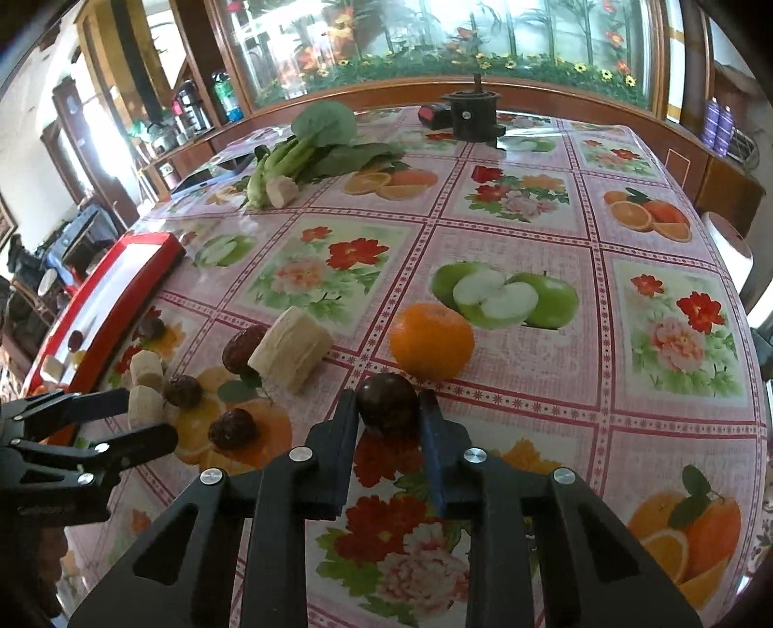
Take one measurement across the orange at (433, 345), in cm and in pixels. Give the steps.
Real size ~ 3.5 cm
Edge pixels: (394, 323), (467, 364)
Size in the image = sqrt((467 - 394)**2 + (364 - 323)**2) = 84 px
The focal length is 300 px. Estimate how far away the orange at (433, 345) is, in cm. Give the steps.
Depth = focal length * real size / size in the image = 300 * 3.5 / 84 = 12.5 cm
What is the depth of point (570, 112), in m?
0.681
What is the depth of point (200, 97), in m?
1.100
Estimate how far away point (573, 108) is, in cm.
66.4
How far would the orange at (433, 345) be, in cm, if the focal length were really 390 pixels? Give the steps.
Depth = focal length * real size / size in the image = 390 * 3.5 / 84 = 16.2 cm
